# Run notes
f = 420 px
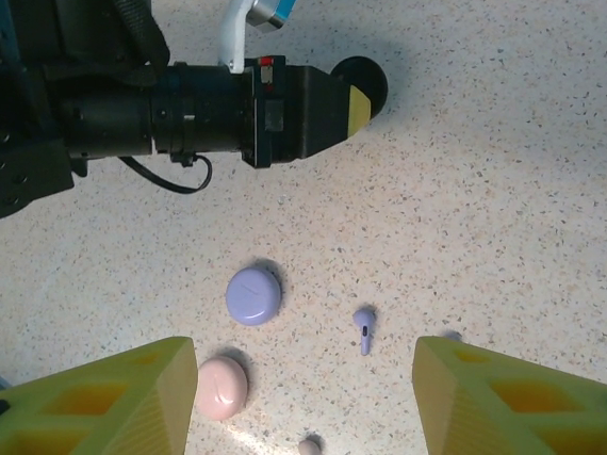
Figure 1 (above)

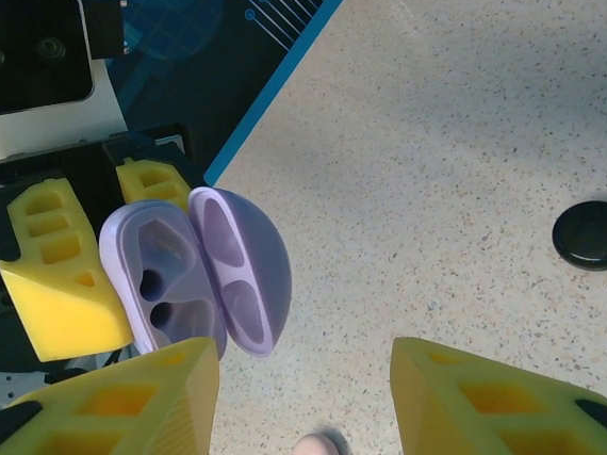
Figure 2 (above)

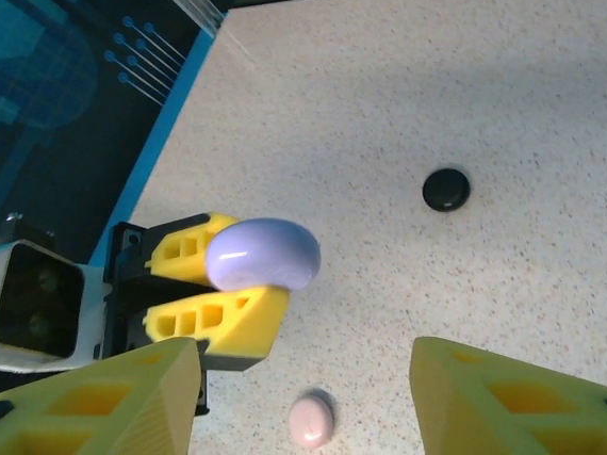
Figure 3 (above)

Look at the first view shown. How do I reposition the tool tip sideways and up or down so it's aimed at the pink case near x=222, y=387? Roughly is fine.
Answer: You'd go 6 centimeters to the left and 21 centimeters down.
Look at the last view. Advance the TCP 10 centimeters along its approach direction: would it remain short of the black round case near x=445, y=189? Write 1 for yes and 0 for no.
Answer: 1
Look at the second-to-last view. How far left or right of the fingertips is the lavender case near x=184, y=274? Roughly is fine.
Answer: For the lavender case near x=184, y=274: 3 centimeters to the left.
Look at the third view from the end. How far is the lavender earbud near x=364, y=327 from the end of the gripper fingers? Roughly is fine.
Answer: That's about 23 centimeters.
